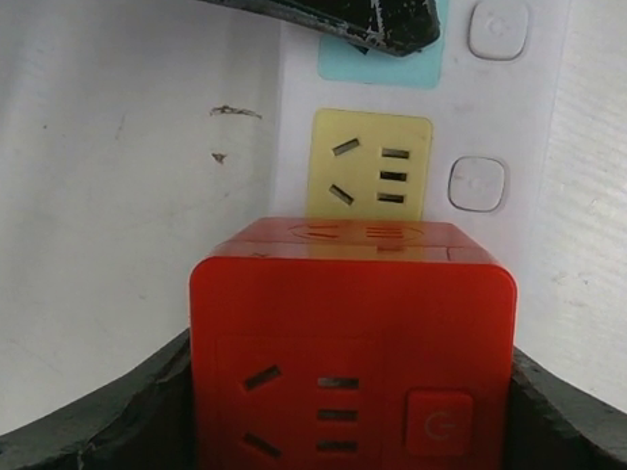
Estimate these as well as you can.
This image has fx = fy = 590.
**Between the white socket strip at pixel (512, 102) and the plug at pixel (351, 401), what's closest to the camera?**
plug

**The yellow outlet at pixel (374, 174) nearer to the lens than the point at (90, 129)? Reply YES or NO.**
YES

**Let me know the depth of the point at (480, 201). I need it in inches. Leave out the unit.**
6.5

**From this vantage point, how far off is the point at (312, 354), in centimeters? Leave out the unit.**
10.8

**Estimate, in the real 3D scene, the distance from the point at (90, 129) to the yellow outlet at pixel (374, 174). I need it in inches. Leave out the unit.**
4.4

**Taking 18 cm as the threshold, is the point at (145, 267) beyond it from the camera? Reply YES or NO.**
YES

